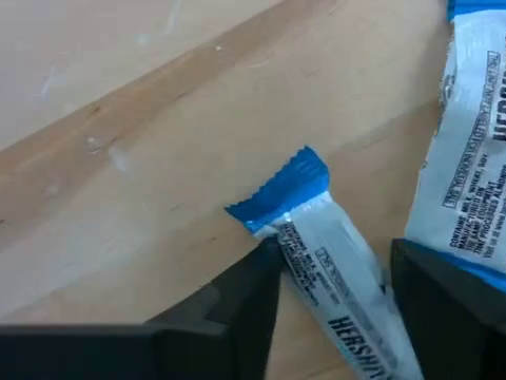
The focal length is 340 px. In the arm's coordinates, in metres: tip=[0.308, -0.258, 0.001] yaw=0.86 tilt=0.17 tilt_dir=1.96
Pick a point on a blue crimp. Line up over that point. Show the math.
Blue crimp: at (298, 183)
Going straight down, the gripper lands at: (337, 252)
Gap right in the picture ~ -0.012 m
Gap up in the picture ~ 0.024 m
Picture right, in the arm's axes = (cos(yaw), sin(yaw)) = (cos(0.86), sin(0.86)) = (0.652, 0.758)
Picture up, in the arm's axes = (-sin(yaw), cos(yaw)) = (-0.758, 0.652)
Move = gap right * picture right + gap up * picture up = -0.012 * (0.652, 0.758) + 0.024 * (-0.758, 0.652) = (-0.026, 0.007) m
New position = tip + move = (0.308, -0.258) + (-0.026, 0.007) = (0.282, -0.251) m
Length of the move = sqrt((-0.026)**2 + 0.007**2) = 0.027 m
Lined up before the move (within 0.02 m)? 0.027 >= 0.02, so no
